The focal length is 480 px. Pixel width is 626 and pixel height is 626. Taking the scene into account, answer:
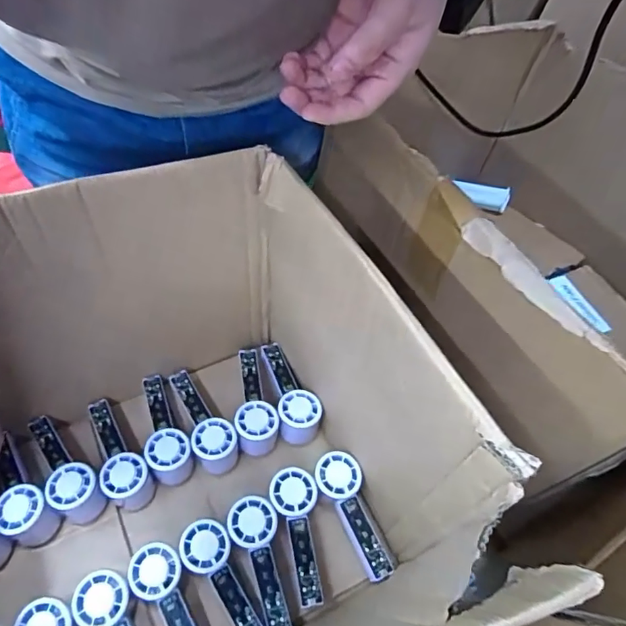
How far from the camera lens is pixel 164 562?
0.506 m

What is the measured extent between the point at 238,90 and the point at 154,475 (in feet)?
1.529

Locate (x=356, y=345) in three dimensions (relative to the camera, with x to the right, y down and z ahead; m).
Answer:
(0.044, 0.034, 0.501)

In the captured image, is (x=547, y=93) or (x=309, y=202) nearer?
(x=309, y=202)

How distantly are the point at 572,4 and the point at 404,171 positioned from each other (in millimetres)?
482

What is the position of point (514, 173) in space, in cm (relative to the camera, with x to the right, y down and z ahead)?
(33.9, -23.5, 85.8)

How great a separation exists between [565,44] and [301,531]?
0.758 meters

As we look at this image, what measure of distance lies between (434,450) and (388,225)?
0.894 feet

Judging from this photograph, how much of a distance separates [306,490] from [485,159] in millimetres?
674

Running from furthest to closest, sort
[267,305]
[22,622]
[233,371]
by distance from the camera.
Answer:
[233,371]
[267,305]
[22,622]

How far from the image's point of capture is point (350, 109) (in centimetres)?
33.7

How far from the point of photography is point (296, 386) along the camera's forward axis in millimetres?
671

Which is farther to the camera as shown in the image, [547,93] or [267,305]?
[547,93]

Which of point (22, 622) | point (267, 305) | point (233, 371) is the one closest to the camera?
point (22, 622)

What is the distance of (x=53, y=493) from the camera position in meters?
0.524

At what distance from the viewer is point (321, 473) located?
0.585 meters

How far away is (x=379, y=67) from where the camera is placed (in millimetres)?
329

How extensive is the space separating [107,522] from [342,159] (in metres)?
0.552

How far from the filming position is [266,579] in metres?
0.524

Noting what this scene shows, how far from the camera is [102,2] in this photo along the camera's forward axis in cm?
25.5

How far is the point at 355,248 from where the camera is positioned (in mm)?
412

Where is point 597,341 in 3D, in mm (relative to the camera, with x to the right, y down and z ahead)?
(211, 22, 376)

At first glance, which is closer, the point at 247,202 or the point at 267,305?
the point at 247,202
